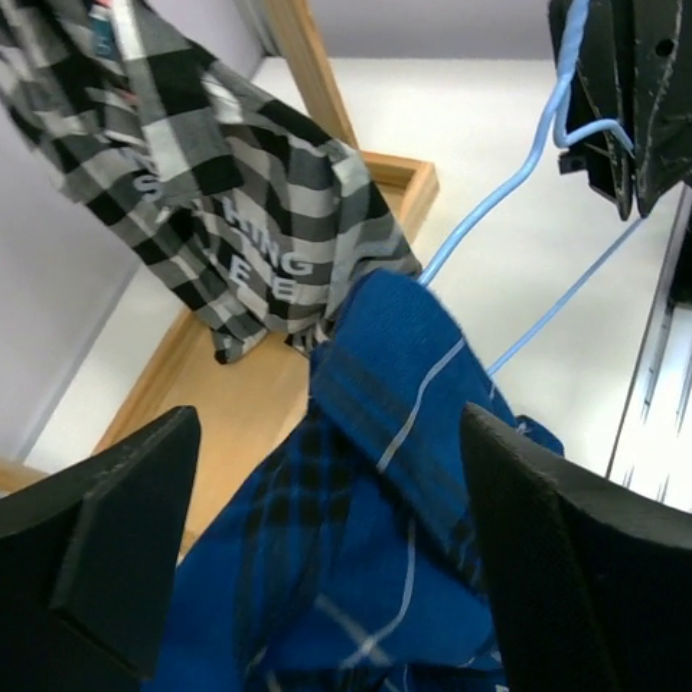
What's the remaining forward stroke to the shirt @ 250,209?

32.9 cm.

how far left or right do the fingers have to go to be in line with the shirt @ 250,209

Left 6.6 cm.

